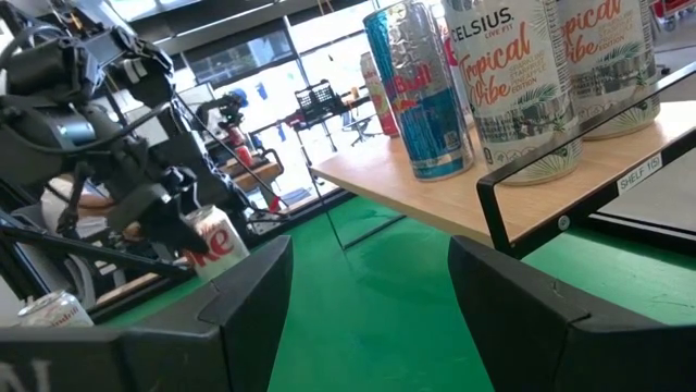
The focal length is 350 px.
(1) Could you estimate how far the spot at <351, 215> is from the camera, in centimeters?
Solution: around 74.3 centimeters
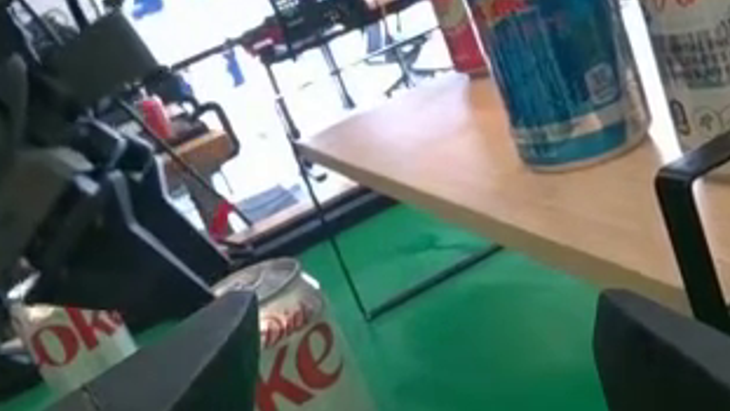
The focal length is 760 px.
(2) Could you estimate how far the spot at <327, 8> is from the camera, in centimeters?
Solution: around 326.5 centimeters
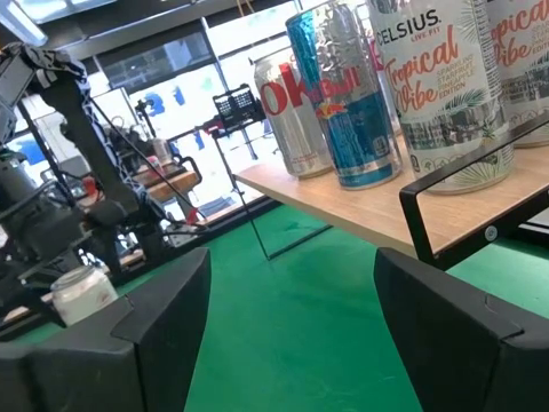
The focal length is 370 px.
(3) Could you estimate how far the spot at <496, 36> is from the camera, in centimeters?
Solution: around 22.5 centimeters
